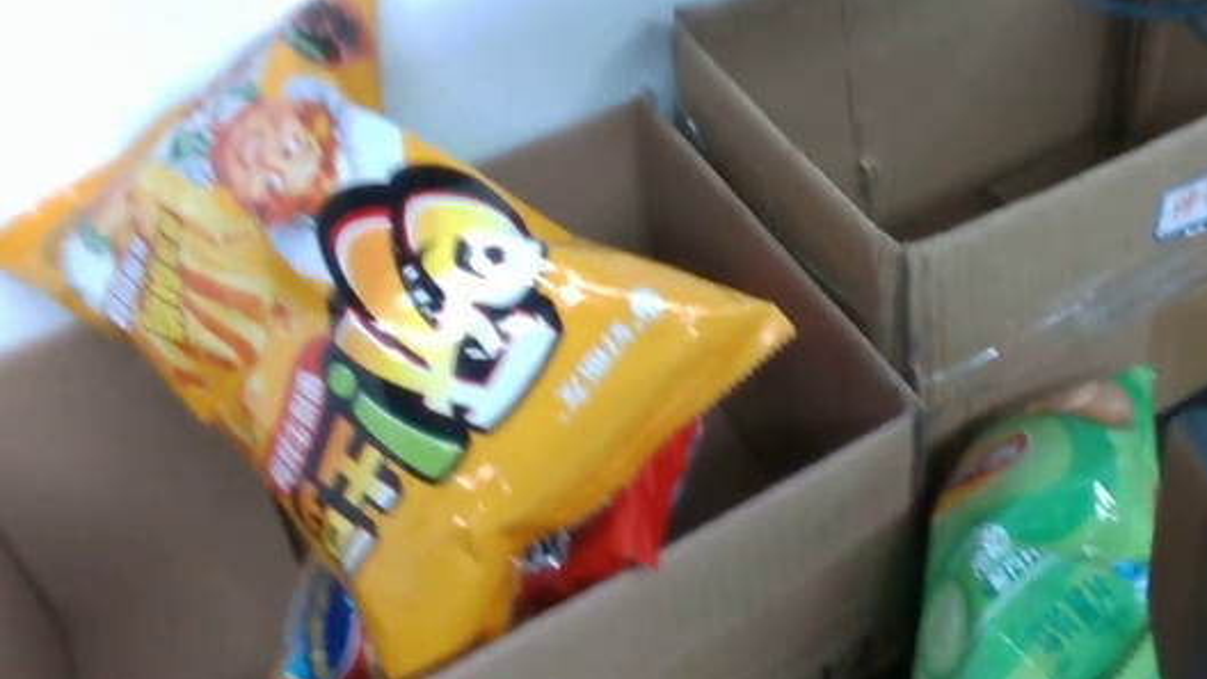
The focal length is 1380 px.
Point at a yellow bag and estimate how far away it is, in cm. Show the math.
Position in the image: (412, 371)
Edges: (205, 93), (595, 508)
Size in the image = √((595 - 205)² + (508 - 93)²) = 569 px
Real size ≈ 18.9 cm
Depth = focal length × real size / size in the image = 1380 × 18.9 / 569 = 45.8 cm
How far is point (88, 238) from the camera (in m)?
0.473
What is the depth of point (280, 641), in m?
0.562
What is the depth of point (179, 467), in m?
0.575
